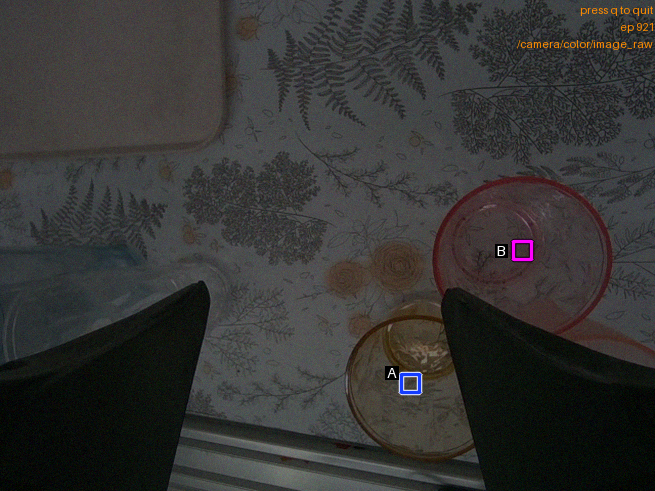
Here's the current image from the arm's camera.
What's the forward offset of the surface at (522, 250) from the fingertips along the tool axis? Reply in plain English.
Approx. 9.7 centimeters.

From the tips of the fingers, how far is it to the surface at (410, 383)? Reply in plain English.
About 19.7 centimeters straight-line.

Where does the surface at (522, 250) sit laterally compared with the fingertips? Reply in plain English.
That's 13.7 centimeters to the right.

